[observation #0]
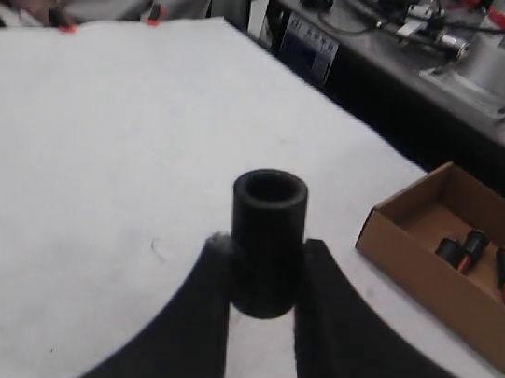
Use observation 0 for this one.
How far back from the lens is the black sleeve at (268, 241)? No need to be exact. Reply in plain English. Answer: Maybe 10 centimeters.
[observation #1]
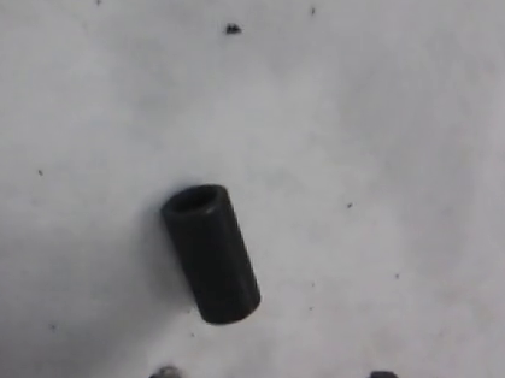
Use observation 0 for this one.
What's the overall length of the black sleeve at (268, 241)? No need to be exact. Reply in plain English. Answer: It's 4 centimeters long.
